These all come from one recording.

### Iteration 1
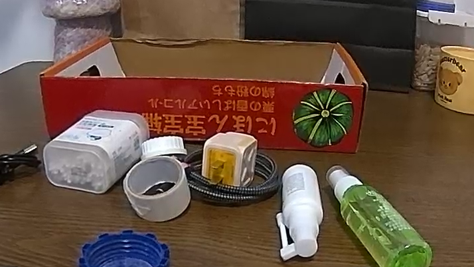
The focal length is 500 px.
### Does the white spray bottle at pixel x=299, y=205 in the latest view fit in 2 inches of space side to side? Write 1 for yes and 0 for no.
1


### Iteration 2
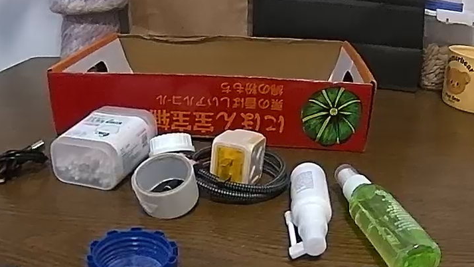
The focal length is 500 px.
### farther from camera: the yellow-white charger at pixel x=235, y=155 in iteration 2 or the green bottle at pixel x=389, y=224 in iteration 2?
yellow-white charger

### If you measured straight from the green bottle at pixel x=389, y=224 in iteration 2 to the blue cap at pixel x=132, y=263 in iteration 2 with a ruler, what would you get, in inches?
6.6

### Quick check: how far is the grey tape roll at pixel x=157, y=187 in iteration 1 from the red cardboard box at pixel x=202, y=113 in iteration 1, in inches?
5.1

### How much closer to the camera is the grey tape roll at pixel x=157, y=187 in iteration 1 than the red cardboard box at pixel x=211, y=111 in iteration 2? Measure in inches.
4.0

